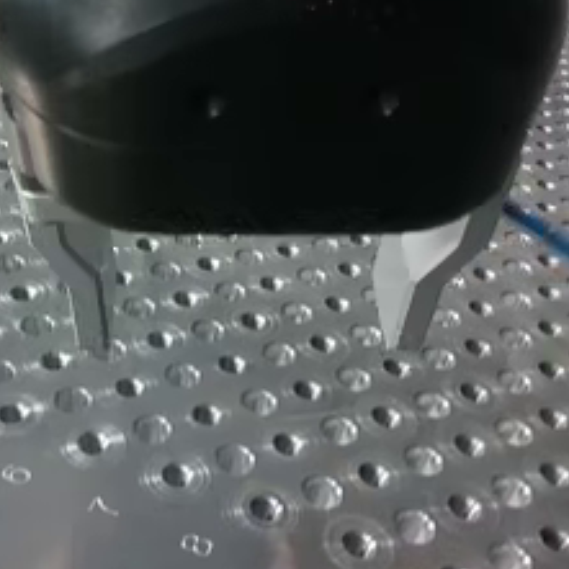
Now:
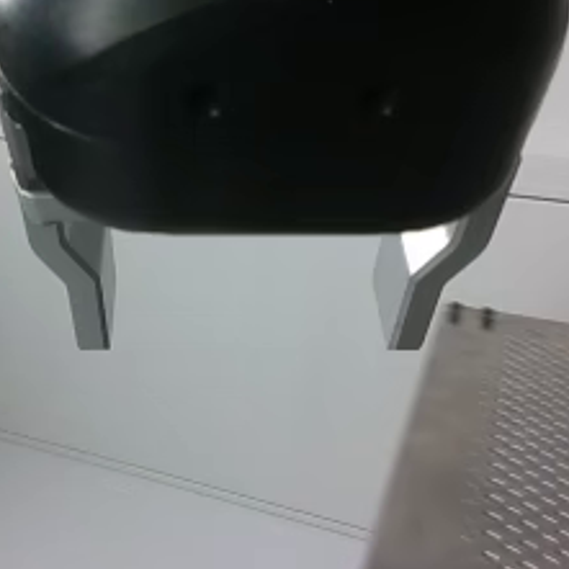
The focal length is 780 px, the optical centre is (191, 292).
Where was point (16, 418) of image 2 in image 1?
out of view
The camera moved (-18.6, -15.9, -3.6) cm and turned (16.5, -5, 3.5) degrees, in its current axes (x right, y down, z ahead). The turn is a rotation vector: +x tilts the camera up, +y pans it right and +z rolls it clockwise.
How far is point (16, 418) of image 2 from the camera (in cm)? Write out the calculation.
Match in image 1: out of view, so can't triangulate
Depth by eye ≈ 173.9 cm
